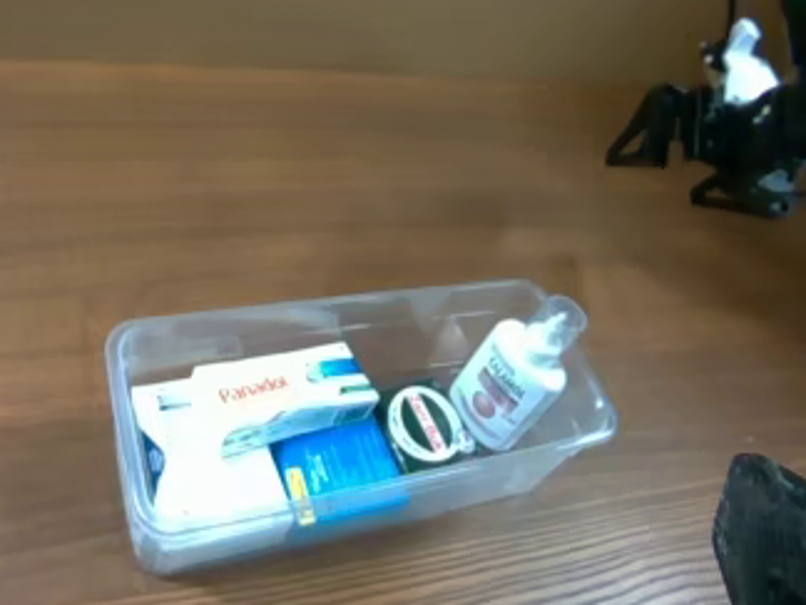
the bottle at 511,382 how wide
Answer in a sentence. To fit around the bottle at 511,382, the fingers should spread 58 millimetres.
